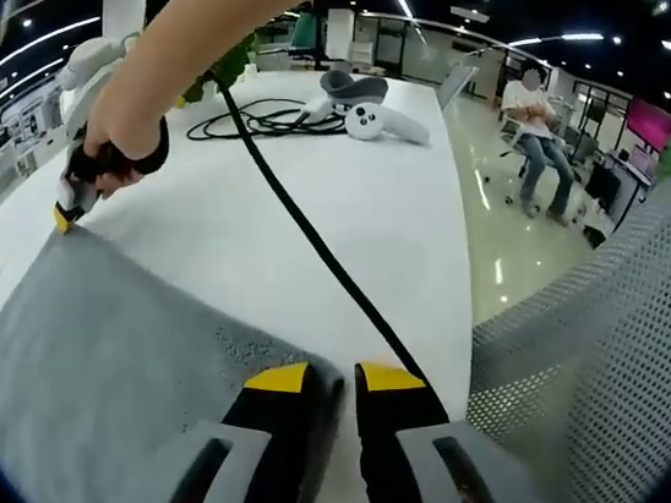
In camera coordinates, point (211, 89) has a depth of 45.7 centimetres.
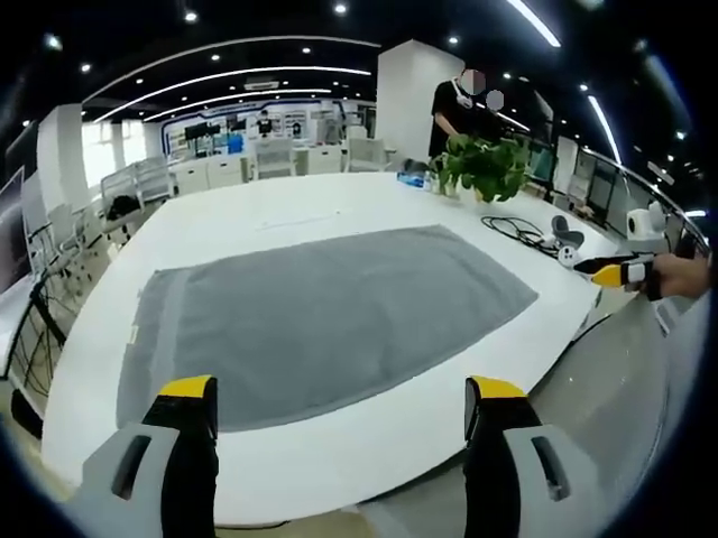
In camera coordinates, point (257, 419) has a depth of 19.5 centimetres.
